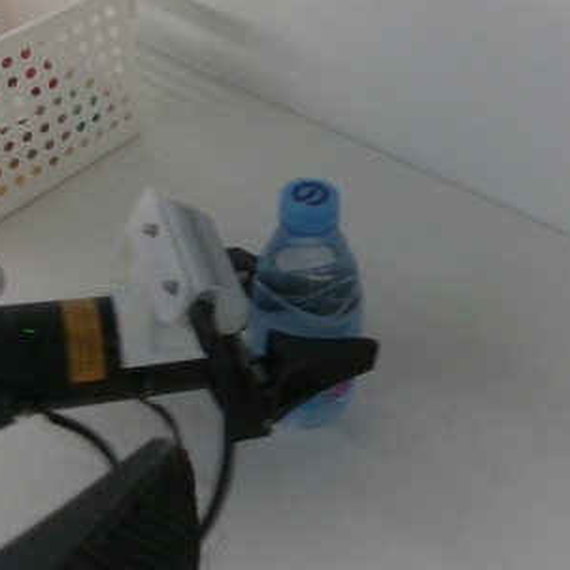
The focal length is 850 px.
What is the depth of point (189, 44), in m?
0.797
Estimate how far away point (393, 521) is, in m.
0.496
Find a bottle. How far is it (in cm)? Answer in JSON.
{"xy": [308, 282], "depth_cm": 45.9}
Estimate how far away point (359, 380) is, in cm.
56.8
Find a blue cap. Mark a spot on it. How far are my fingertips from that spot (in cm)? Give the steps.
Where the fingertips would meet: at (452, 511), depth ≈ 11.9 cm
Blue cap: at (308, 212), depth ≈ 43.4 cm
Ahead = object depth - fingertip depth = 43.4 - 11.9 = 31.5 cm
Right of the fingertips ≈ -5.4 cm
Down from the fingertips ≈ -6.7 cm
Straight-line distance = √(ahead² + right² + down²) = √(31.5² + (-5.4)² + (-6.7)²) = 32.7 cm
